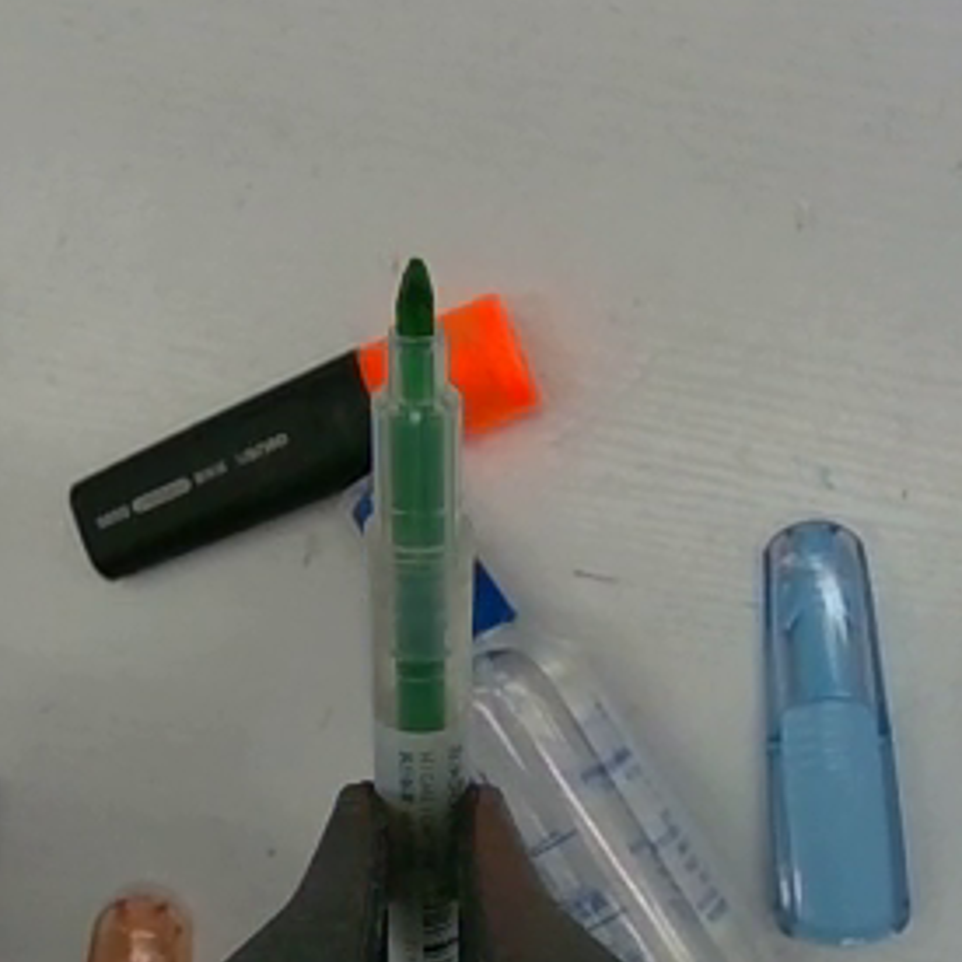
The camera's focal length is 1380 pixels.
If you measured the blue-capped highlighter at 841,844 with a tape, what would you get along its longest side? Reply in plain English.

Maybe 84 millimeters.

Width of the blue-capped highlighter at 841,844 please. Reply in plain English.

Roughly 23 millimeters.

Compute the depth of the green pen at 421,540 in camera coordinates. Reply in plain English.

Looks like 126 millimeters.

